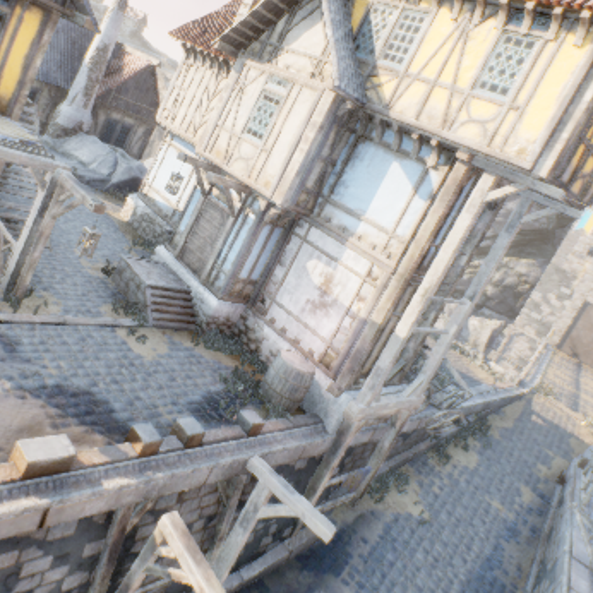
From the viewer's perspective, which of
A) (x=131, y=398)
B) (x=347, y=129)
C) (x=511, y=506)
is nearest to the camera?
(x=131, y=398)

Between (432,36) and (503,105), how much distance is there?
7.73 feet

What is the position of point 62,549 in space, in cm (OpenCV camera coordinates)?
(-342, 357, 823)

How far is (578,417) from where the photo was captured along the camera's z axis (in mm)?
26772

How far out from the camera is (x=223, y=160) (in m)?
14.7

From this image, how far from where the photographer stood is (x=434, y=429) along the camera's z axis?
1987cm

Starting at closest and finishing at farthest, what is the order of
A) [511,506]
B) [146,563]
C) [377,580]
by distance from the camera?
[146,563] → [377,580] → [511,506]

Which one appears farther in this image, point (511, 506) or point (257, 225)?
point (511, 506)

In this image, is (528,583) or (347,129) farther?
(528,583)

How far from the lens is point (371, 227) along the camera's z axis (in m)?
13.2

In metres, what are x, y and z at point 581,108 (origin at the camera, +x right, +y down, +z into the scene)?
(5.13, -3.50, 10.36)

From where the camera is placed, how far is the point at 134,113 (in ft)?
85.5

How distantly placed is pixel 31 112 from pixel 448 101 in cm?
1203

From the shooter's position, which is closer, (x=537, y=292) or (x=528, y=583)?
(x=528, y=583)

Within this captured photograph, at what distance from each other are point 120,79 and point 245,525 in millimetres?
21362

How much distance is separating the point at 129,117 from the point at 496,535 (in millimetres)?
22609

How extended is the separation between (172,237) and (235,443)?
7.29 metres

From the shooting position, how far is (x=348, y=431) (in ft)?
43.0

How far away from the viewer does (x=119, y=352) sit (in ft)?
38.0

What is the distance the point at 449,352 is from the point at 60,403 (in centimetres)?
2042

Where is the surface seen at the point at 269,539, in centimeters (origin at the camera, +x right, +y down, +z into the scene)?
(-71, 516, 1315)

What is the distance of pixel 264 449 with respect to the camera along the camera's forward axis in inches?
440

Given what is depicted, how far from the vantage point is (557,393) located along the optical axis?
29.3 meters
